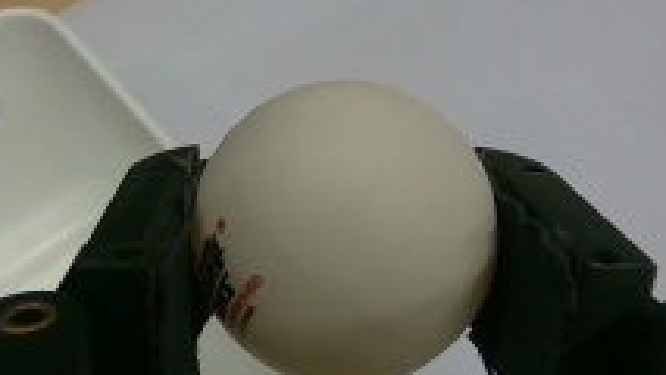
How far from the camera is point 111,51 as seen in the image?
0.338 meters

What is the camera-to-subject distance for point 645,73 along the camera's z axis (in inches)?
12.84

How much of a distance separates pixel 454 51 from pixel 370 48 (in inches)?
1.60

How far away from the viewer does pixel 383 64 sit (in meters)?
0.330

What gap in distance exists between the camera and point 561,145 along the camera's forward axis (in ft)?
0.993

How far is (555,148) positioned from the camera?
11.89 inches

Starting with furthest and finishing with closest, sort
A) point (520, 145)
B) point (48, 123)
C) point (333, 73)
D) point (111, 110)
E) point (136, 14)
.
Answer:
point (136, 14) > point (333, 73) > point (520, 145) > point (48, 123) > point (111, 110)

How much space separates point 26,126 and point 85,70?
0.179 ft

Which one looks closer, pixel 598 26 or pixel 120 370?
pixel 120 370

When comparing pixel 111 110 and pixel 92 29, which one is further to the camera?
pixel 92 29

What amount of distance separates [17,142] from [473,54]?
0.211 meters

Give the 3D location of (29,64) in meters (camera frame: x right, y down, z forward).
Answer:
(-0.107, -0.044, 0.231)

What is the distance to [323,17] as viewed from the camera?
34.9 centimetres

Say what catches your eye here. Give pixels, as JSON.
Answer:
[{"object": "white ball", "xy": [345, 232]}]

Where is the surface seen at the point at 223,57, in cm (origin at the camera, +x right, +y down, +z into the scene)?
(-5.5, -6.5, 33.4)

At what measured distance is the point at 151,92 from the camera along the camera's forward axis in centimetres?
32.2

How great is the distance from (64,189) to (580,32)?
25.3 centimetres

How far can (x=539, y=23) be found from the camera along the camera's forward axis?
0.345 metres
